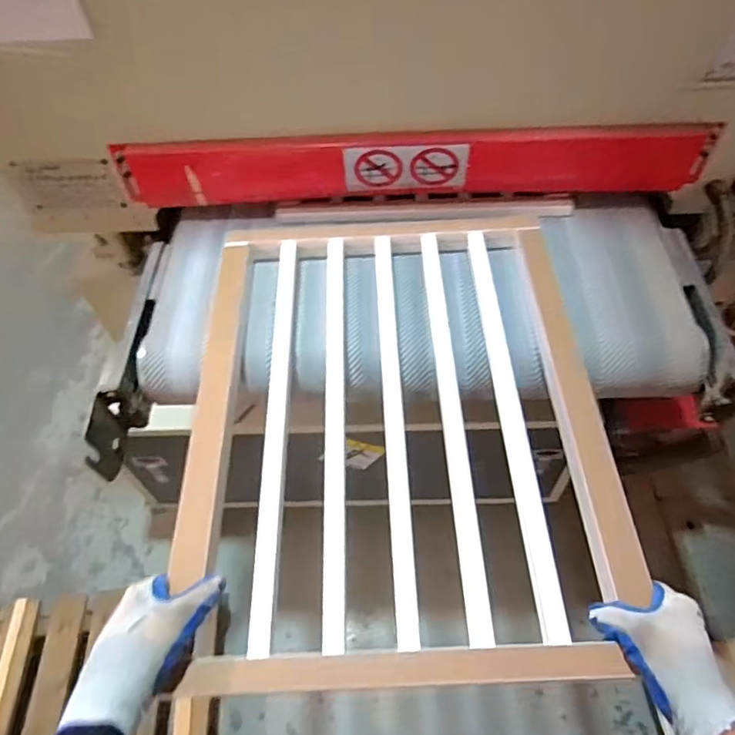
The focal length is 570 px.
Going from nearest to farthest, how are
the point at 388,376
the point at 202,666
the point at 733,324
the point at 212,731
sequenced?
the point at 202,666 < the point at 388,376 < the point at 733,324 < the point at 212,731

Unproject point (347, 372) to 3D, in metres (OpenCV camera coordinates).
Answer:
(-0.027, 0.007, 0.770)

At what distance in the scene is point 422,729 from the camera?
130.6 cm

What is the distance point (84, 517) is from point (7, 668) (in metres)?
0.41

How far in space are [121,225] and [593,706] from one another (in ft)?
4.78

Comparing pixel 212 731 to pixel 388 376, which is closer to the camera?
pixel 388 376

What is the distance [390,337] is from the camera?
748 millimetres

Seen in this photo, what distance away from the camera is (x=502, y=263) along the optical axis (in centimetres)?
89.3

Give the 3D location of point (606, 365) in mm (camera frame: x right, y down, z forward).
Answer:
(326, -3, 771)

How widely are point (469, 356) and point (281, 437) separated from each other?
0.944 ft

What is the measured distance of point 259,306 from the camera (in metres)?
0.82

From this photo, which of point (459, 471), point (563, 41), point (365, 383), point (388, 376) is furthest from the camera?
point (563, 41)

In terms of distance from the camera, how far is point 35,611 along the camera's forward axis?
1.44 metres

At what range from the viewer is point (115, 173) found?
927 millimetres

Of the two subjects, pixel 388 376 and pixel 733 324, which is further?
pixel 733 324

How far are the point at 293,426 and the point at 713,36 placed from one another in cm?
77.5

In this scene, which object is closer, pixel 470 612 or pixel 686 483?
pixel 470 612

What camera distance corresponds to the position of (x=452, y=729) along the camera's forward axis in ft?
4.29

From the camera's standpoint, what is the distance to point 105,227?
1.00m

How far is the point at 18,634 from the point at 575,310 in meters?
1.51

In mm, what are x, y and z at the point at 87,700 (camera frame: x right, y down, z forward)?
(-223, 265, 451)

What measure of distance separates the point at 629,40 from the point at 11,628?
1.81 m

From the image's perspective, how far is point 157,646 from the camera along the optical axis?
48.5 centimetres
